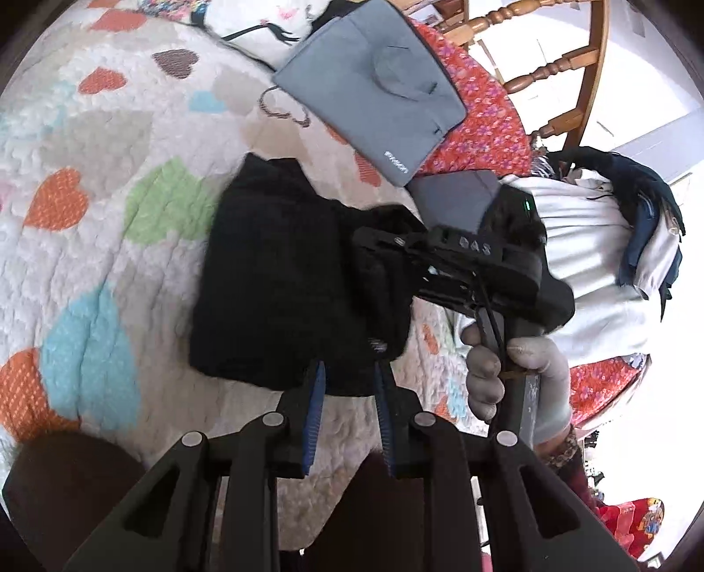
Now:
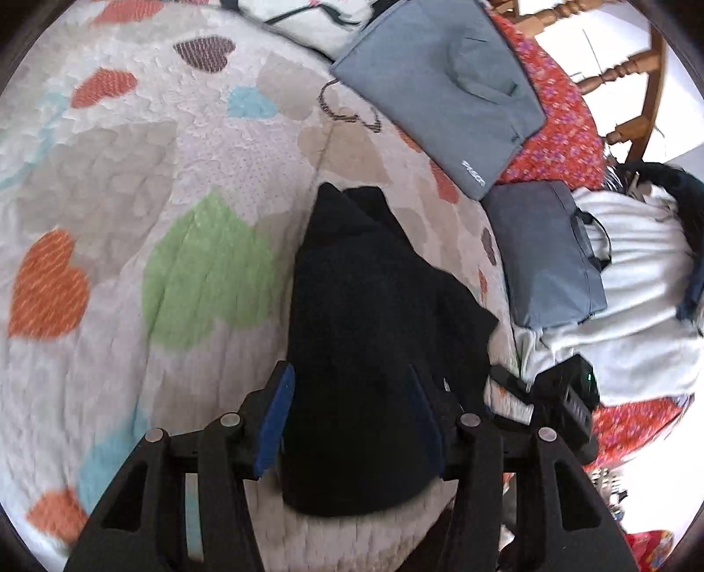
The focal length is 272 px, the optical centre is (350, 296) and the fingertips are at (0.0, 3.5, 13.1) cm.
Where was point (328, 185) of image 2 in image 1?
[254, 154]
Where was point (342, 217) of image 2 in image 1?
[261, 173]
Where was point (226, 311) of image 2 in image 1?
[177, 227]
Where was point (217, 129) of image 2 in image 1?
[181, 118]
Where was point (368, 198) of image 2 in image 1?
[285, 164]
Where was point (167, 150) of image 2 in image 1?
[145, 130]
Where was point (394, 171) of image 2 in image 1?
[317, 156]
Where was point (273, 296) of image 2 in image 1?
[210, 222]
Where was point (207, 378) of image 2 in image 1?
[158, 266]
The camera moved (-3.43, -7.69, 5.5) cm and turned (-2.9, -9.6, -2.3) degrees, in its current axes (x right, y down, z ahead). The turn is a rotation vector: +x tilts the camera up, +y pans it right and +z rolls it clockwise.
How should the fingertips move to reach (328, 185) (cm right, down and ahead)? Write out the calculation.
In image 1: (254, 154)
Lens distortion: too large to triangulate
Depth by eye ≈ 18.5 cm
Right of the camera ≈ -1.6 cm
Down from the camera ≈ -8.1 cm
From the fingertips = (right, down, depth) − fingertips = (-1.6, -8.1, 18.5) − (0.0, 3.5, 13.1) = (-1.6, -11.6, 5.4) cm
Between the fingers? no
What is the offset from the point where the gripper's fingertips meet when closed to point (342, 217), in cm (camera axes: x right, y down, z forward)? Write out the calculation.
In image 1: (261, 173)
Lens distortion: too large to triangulate
Depth by eye ≈ 17.6 cm
Right of the camera ≈ -0.5 cm
Down from the camera ≈ -5.3 cm
From the fingertips = (right, down, depth) − fingertips = (-0.5, -5.3, 17.6) − (0.0, 3.5, 13.1) = (-0.5, -8.8, 4.5) cm
Between the fingers? no
